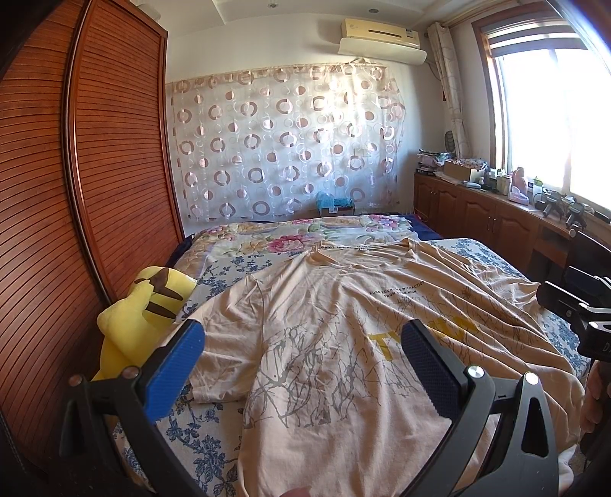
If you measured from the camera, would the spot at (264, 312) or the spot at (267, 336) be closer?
the spot at (267, 336)
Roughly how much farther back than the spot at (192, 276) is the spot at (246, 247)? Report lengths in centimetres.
roughly 35.6cm
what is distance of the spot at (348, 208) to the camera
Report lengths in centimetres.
roughly 202.3cm
